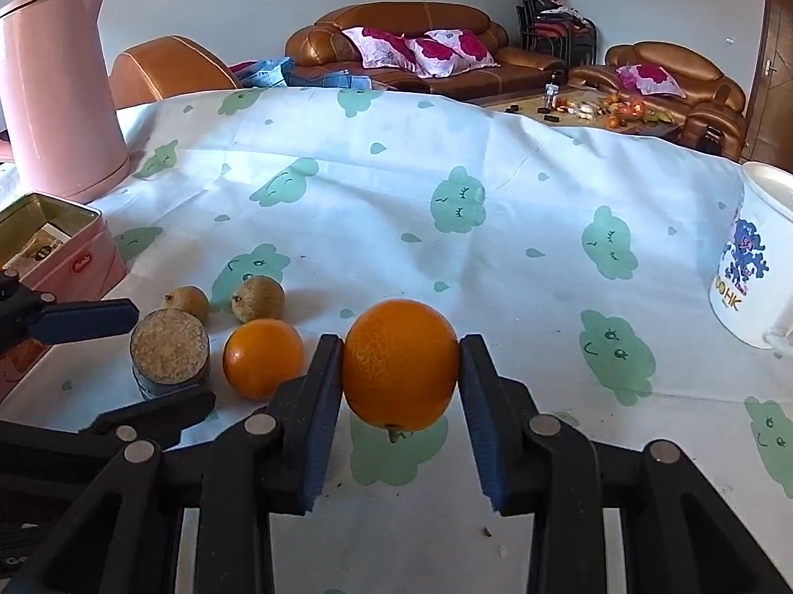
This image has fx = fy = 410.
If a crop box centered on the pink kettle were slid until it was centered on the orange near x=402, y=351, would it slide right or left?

Right

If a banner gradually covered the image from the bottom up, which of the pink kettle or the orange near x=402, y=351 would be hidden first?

The orange

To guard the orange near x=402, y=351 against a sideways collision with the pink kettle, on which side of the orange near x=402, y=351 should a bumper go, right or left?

Left

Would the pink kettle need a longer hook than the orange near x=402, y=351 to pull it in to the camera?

Yes

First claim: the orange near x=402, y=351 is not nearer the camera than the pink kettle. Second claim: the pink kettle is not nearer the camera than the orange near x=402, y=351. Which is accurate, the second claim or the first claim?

The second claim

